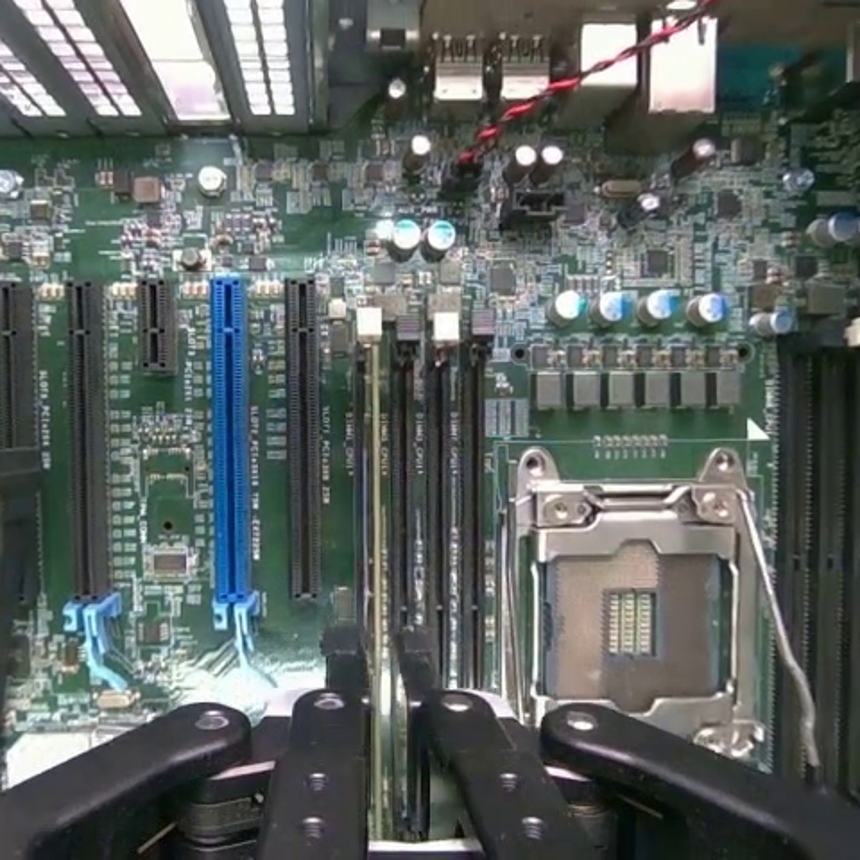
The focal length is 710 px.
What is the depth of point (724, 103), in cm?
20.2
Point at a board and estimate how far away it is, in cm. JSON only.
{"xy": [183, 215], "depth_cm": 20.2}
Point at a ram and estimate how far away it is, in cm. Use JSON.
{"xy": [377, 538], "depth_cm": 20.3}
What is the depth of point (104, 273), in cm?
20.2
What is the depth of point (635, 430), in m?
0.206
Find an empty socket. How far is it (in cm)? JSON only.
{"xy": [629, 619], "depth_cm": 20.6}
